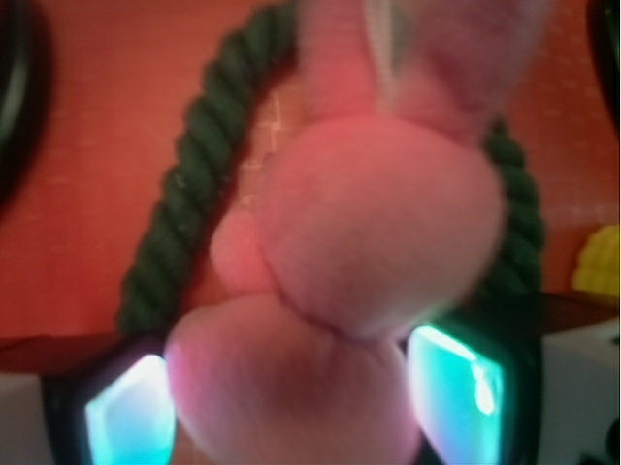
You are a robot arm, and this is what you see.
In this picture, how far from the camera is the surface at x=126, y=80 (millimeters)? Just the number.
90
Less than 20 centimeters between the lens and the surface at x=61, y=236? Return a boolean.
True
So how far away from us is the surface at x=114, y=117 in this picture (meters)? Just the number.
0.090
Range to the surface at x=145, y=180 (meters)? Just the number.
0.090
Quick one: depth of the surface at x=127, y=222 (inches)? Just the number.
3.5
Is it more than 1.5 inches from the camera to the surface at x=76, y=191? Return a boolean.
True
